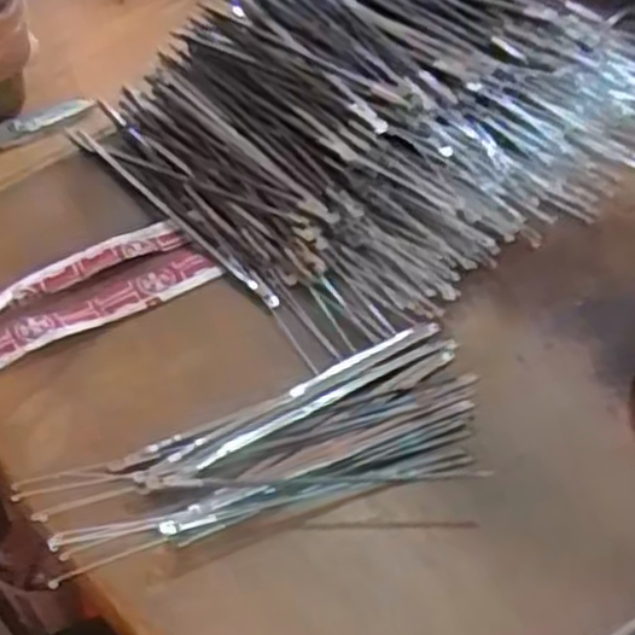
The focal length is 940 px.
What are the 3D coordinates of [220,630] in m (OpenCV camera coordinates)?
(-0.047, 0.155, 0.451)

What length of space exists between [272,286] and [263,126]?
102 millimetres

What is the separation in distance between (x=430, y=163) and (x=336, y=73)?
82 millimetres

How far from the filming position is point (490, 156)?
595 mm

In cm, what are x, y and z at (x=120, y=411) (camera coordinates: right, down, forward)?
(-11.0, 5.2, 51.5)

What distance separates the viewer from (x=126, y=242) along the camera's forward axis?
0.58m

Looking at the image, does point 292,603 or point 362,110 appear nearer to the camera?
point 292,603

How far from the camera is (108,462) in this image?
1.602 feet

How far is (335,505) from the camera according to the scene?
0.49m

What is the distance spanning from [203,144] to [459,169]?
0.513 ft

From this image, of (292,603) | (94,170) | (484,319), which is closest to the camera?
(292,603)

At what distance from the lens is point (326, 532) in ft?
1.58

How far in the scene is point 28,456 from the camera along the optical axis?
0.50m

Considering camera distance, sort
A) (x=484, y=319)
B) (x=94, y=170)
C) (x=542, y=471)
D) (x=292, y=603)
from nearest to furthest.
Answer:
(x=292, y=603) < (x=542, y=471) < (x=484, y=319) < (x=94, y=170)

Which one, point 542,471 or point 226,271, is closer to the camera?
point 542,471

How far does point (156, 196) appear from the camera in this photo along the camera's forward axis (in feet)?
2.00

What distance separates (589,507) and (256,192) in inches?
10.25

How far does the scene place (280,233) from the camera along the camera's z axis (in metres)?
0.58

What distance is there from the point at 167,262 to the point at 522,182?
8.45 inches

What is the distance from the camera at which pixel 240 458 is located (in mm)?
487

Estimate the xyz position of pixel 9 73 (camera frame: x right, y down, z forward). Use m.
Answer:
(-0.207, -0.163, 0.630)

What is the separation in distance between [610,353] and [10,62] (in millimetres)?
415

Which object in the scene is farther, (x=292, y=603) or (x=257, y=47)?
(x=257, y=47)
